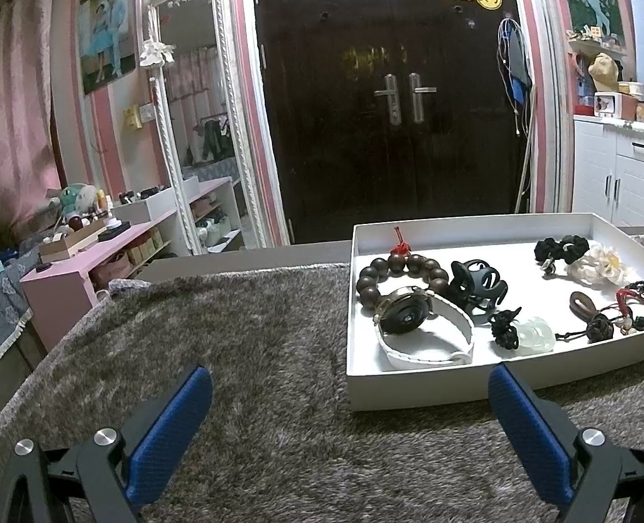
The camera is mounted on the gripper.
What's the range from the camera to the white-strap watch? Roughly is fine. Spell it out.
twenty-six centimetres
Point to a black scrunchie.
x=560, y=249
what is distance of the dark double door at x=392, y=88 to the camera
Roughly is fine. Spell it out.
one hundred fifty-seven centimetres
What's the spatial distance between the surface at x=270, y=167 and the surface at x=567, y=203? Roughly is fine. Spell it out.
one hundred fifty-nine centimetres
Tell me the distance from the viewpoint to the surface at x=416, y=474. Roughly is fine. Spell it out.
fifteen centimetres
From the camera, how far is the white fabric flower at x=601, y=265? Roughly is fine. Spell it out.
twenty-five centimetres
